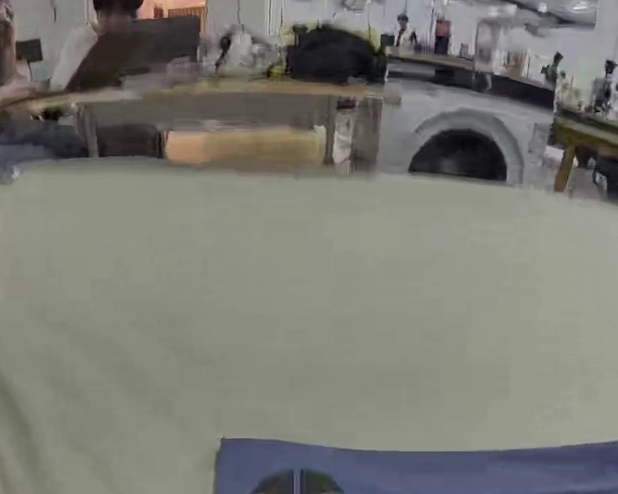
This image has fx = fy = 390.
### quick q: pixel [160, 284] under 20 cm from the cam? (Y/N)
N

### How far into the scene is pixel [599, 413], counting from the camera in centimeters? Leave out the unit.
26.7

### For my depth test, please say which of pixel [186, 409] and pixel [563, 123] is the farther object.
pixel [563, 123]

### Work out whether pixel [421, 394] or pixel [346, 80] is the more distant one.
pixel [346, 80]

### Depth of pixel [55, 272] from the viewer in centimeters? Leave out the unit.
39.5

